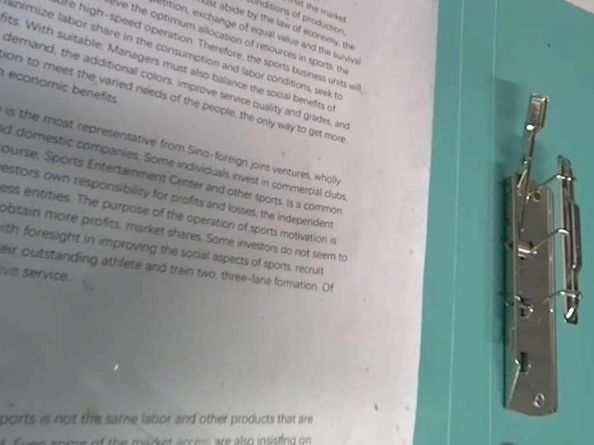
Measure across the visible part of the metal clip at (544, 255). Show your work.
Actual span: about 3.0 cm
Opposite edges: (508, 255), (581, 256)
Apparent span = sqrt((581 - 508)^2 + (256 - 255)^2) = 73 px
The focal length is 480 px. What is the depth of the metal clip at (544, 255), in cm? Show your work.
Depth = focal length * actual span / apparent span = 480 * 3.0 / 73 = 19.7 cm
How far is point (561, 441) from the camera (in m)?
0.21
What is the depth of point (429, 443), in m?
0.18
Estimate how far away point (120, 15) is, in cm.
16.4
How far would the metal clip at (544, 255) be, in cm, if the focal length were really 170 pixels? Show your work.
Depth = focal length * actual span / apparent span = 170 * 3.0 / 73 = 7.0 cm
